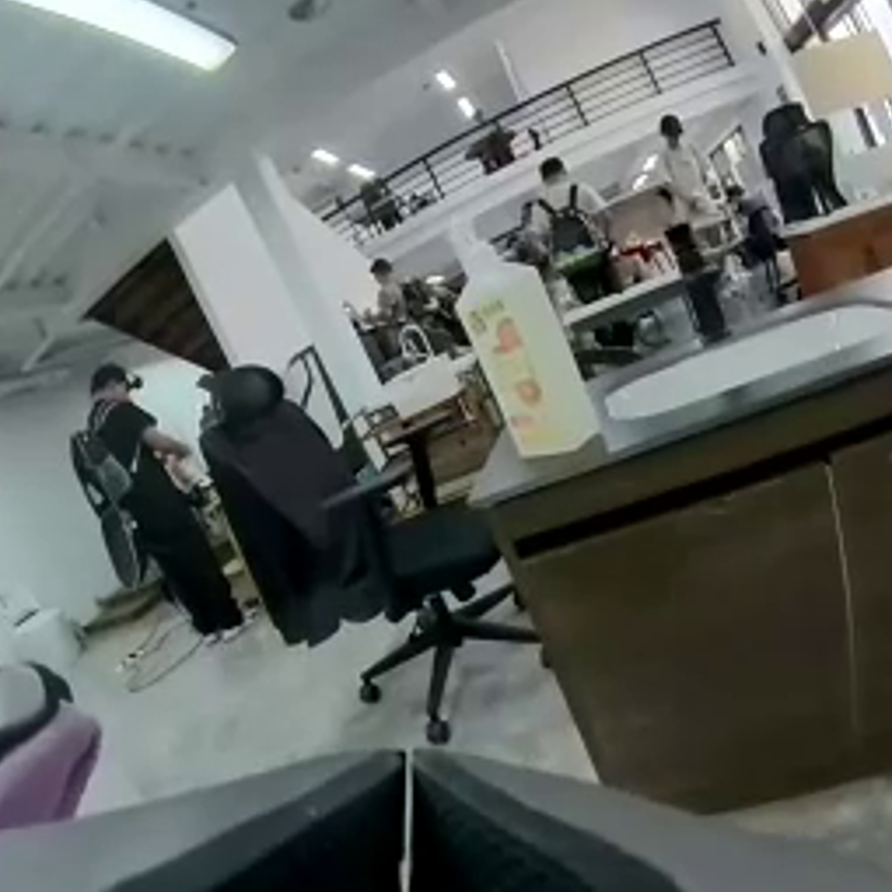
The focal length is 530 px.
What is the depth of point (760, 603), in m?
0.580
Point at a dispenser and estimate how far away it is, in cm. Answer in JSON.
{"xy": [533, 372], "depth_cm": 60.2}
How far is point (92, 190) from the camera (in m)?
2.995
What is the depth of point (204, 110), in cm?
278.8
